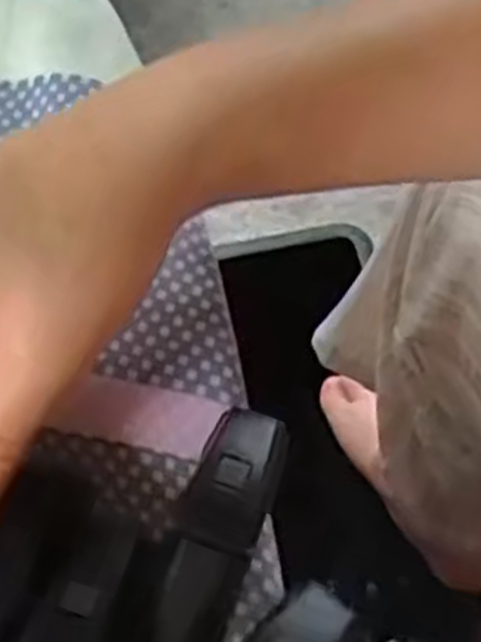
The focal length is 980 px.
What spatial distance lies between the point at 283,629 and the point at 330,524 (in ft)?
2.591

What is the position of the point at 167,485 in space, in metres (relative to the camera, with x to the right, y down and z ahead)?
(-0.019, 0.044, 0.262)

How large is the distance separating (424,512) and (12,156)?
49.9 centimetres

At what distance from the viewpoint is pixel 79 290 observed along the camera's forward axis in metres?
0.216

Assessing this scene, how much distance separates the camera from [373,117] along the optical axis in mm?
276

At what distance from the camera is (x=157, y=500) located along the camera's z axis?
26.0cm

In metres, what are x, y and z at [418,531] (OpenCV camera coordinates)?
(0.121, 0.144, 0.672)

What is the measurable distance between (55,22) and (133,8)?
4.520 ft

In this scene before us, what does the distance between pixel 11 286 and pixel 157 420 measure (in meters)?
0.072

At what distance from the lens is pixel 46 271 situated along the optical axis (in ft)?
0.701

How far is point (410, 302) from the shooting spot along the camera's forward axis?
1.456 ft

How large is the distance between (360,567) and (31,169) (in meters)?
0.878

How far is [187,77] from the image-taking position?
9.51 inches

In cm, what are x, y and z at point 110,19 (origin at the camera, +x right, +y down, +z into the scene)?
(-4.7, -10.9, 35.3)

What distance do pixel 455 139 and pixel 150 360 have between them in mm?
115

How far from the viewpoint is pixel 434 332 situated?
0.429 m

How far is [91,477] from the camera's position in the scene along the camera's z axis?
0.264m

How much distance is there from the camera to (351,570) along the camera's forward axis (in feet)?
3.370
